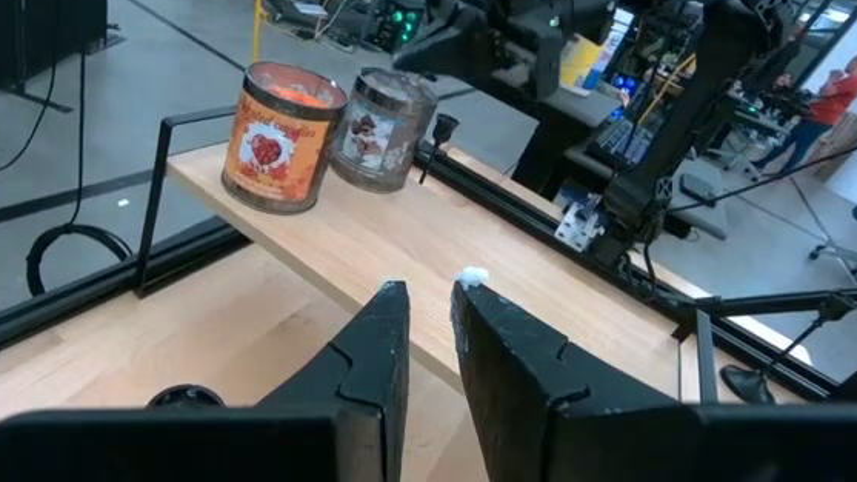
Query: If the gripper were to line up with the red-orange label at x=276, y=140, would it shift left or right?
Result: Left!
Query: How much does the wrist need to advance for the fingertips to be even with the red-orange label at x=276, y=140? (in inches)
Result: 9.4 in along the approach axis.
